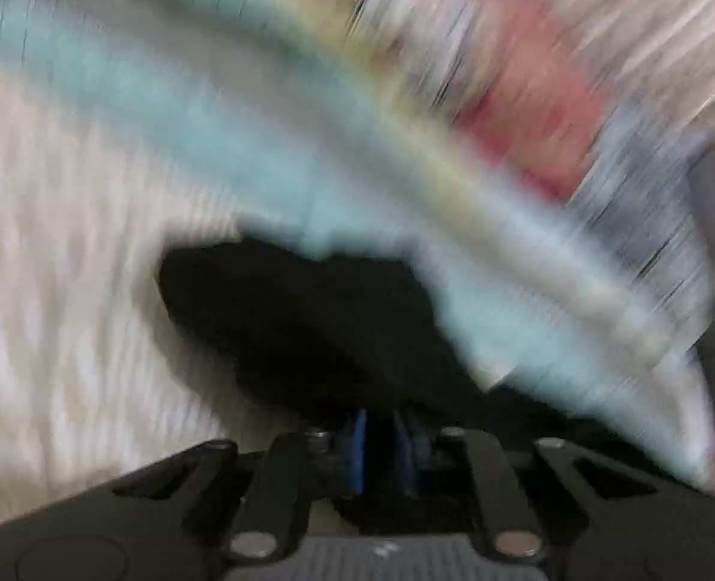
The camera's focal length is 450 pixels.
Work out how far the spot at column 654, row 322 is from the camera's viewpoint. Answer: 67.7 cm.
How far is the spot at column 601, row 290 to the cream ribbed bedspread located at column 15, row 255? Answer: 67.7 cm.
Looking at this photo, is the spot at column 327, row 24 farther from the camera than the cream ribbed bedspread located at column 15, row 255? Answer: Yes.
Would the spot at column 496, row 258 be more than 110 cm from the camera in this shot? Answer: No.
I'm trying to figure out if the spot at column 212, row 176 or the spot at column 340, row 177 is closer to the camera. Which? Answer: The spot at column 212, row 176.
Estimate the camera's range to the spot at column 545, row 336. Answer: 43.3 cm.
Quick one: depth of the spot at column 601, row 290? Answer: 59.1 cm.
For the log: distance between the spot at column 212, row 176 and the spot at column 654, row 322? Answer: 75.3 cm.
